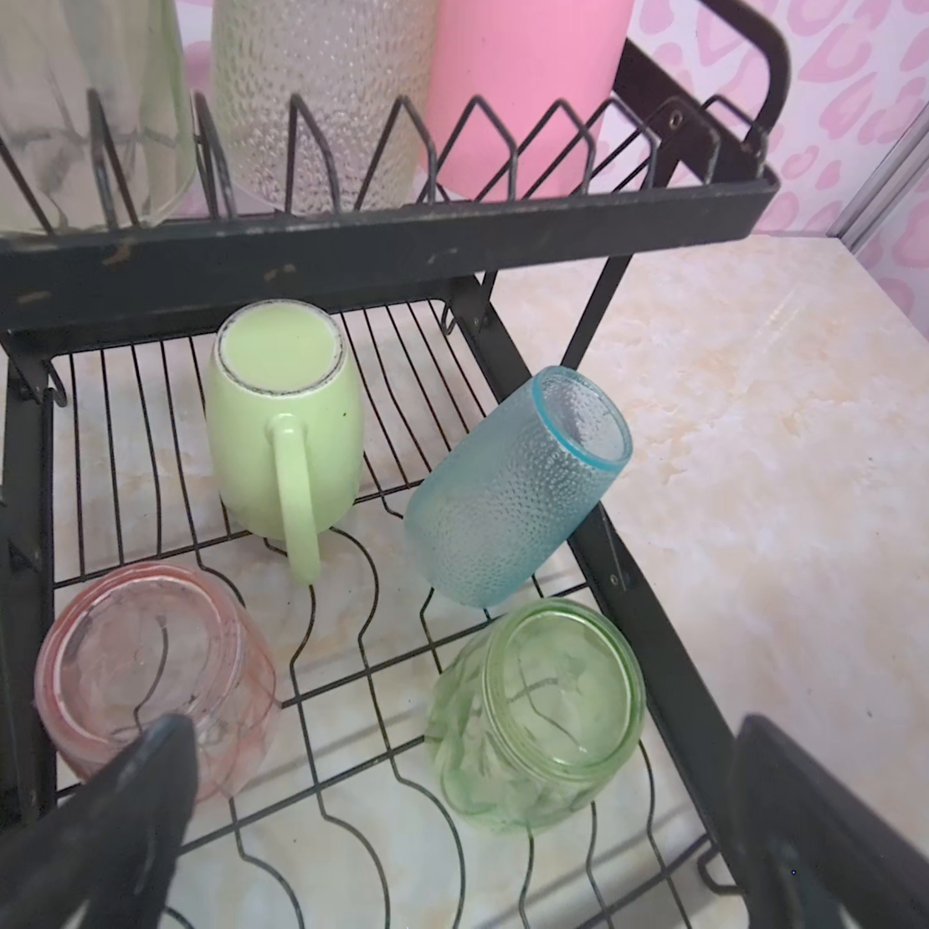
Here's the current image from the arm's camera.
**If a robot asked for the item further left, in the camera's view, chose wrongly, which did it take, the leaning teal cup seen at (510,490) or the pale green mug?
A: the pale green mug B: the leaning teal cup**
B

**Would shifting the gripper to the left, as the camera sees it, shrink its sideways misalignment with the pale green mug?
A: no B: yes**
B

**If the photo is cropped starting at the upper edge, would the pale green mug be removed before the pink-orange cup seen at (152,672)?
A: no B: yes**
B

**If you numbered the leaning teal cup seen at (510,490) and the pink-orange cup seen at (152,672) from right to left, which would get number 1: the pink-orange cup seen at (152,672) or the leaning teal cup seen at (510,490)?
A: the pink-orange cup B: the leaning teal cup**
B

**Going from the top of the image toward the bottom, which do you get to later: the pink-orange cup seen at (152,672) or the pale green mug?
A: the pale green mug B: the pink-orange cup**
B

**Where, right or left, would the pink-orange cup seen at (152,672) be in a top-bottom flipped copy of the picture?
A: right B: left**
B

